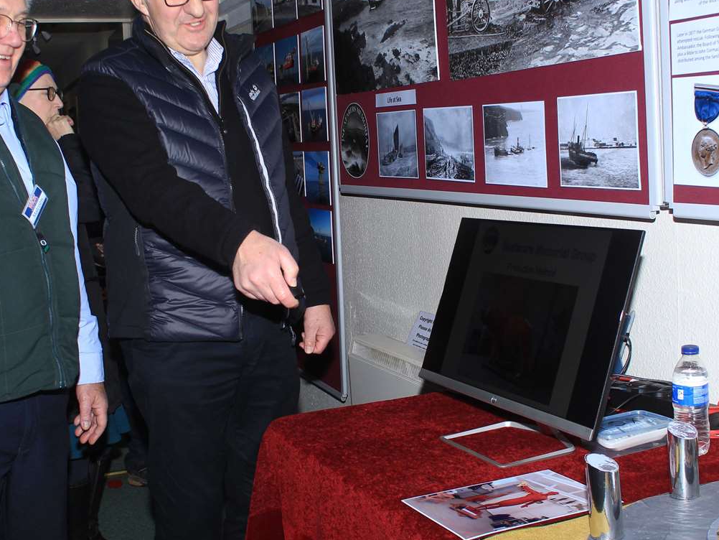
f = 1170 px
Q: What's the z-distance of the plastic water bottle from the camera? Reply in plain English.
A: In this image, the depth of the plastic water bottle is roughly 2.06 m.
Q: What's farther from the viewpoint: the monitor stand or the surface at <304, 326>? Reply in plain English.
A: Checking the monitor stand against the surface at <304, 326>, the farther from the camera turns out to be the surface at <304, 326>.
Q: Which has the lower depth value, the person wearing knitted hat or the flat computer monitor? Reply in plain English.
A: Looking at the person wearing knitted hat and the flat computer monitor, what sits nearer the lens is the flat computer monitor.
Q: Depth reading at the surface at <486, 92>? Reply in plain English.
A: From the viewpoint of this photo, the surface at <486, 92> is 2.75 m away.
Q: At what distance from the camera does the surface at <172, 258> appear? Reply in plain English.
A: The estimated depth of the surface at <172, 258> from the camera is 2.38 m.
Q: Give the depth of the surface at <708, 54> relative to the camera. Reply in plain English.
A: The surface at <708, 54> is at a depth of 2.10 m.
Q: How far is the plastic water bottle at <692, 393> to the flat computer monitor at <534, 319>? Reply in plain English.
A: The distance from the plastic water bottle at <692, 393> to the flat computer monitor at <534, 319> is 0.30 m.
